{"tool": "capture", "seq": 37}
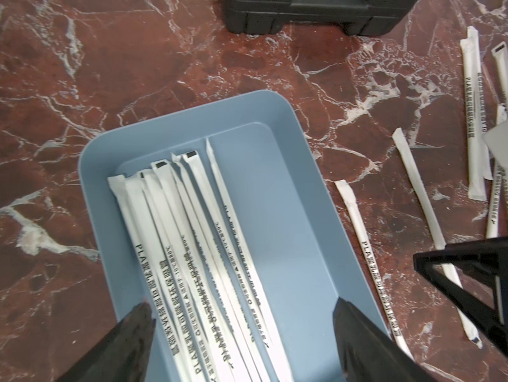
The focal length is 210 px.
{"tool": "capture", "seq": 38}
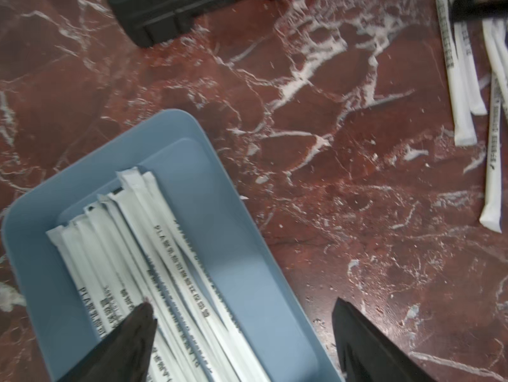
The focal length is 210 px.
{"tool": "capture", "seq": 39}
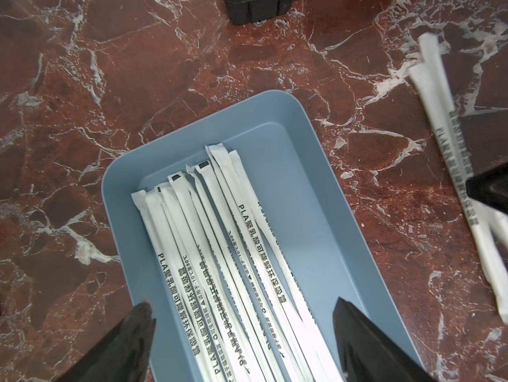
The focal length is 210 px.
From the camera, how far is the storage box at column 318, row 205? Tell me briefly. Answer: 211 mm from the camera.
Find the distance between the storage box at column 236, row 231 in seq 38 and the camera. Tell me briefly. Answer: Approximately 206 mm.
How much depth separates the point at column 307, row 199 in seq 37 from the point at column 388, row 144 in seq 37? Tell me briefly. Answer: 54 mm farther.
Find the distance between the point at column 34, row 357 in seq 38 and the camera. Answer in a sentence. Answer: I'd estimate 190 mm.
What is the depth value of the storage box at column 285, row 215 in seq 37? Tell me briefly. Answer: 220 mm or so.
